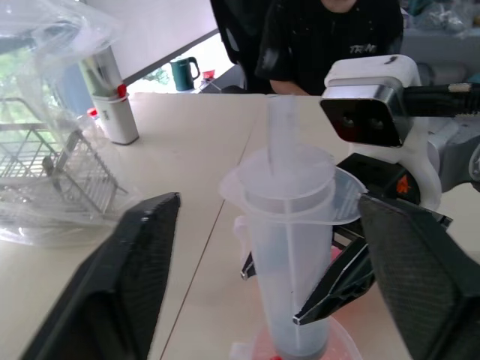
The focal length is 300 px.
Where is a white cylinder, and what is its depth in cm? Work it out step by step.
Location: (118, 125)
Opposite edges: (110, 97), (123, 144)
Size in pixels = sqrt((123 - 110)**2 + (144 - 97)**2) = 49 px
True size ~ 9.2 cm
Depth = focal length * true size / size in pixels = 300 * 9.2 / 49 = 56.3 cm
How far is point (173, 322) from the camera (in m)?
0.301
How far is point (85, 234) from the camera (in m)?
0.397
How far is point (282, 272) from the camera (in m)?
0.133
